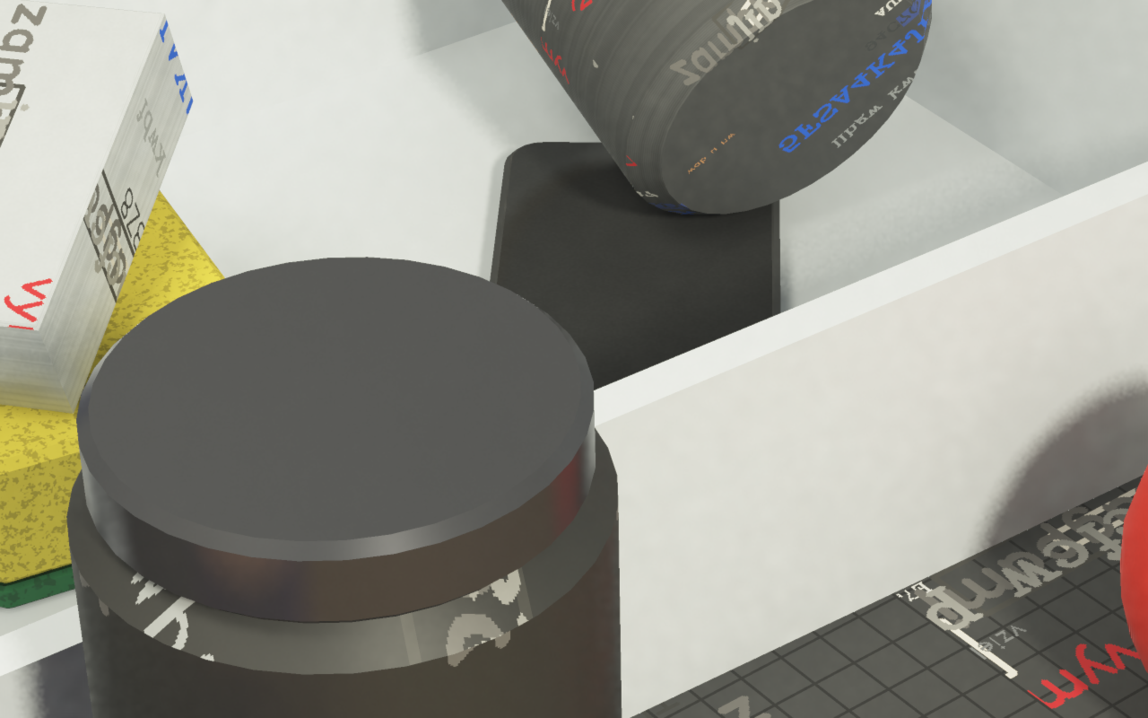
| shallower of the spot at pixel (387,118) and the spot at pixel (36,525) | spot at pixel (36,525) |
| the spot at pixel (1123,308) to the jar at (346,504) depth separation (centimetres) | 21.4 |
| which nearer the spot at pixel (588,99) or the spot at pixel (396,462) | spot at pixel (396,462) |
